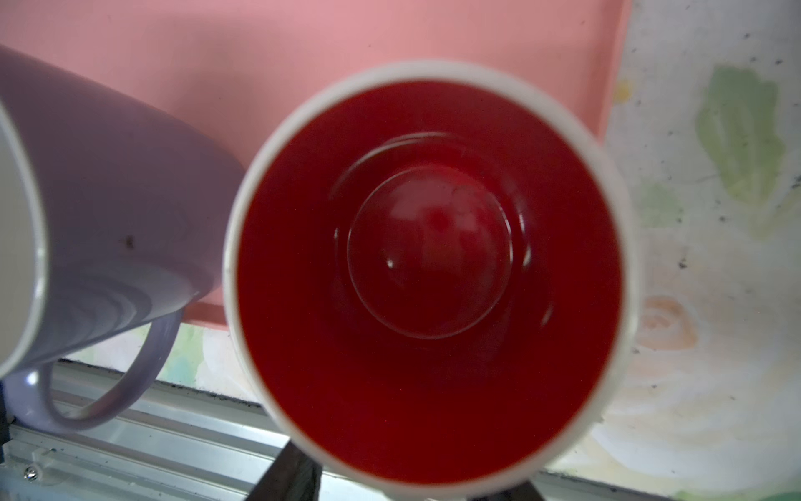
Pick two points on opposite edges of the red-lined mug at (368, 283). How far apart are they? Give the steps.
True size ≈ 8.1 cm
Opposite edges: (225, 293), (634, 265)
Apparent size = √((634 − 225)² + (293 − 265)²) = 410 px
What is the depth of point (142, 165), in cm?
8.6
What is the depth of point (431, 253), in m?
0.13
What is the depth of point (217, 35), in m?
0.14
